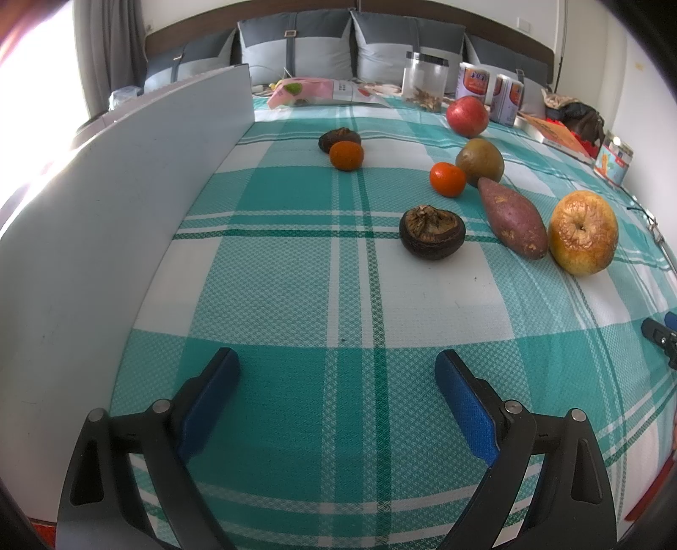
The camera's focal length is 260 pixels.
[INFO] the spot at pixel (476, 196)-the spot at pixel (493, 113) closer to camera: the spot at pixel (476, 196)
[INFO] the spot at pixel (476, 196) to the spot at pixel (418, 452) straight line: 8.3 in
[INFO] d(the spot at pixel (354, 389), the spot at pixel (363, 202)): 5.4 in
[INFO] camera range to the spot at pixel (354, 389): 4.2 in
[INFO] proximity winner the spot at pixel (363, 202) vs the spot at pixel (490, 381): the spot at pixel (490, 381)
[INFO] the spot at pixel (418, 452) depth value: 3.4 in
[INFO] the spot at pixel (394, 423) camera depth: 3.8 in
